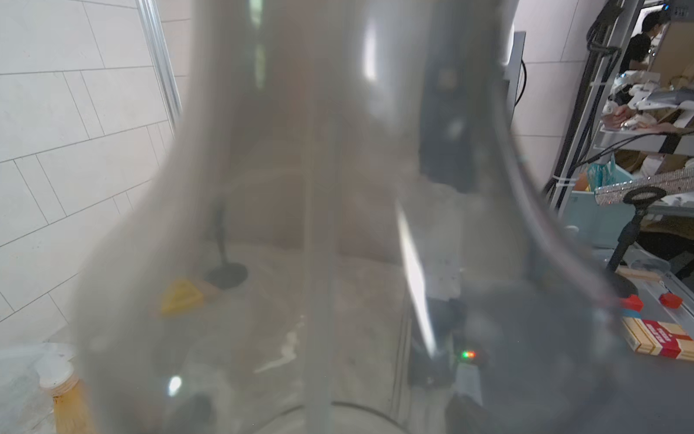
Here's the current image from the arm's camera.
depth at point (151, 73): 75 centimetres
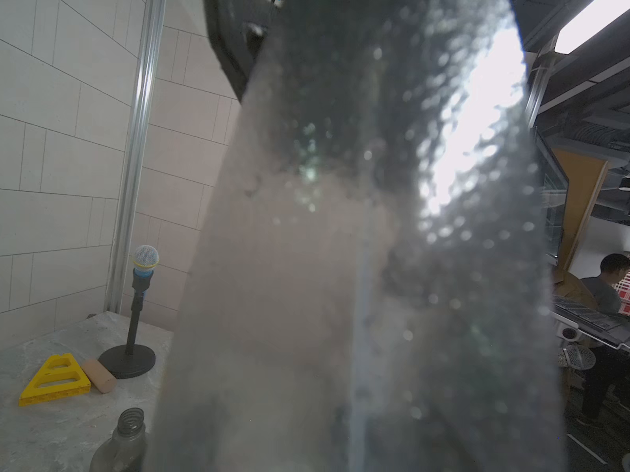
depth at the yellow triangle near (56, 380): 52 centimetres
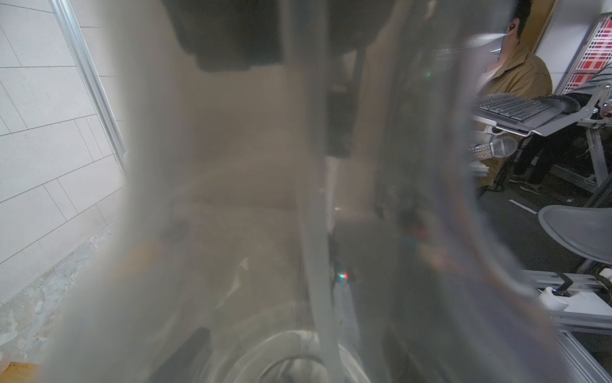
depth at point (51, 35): 57 centimetres
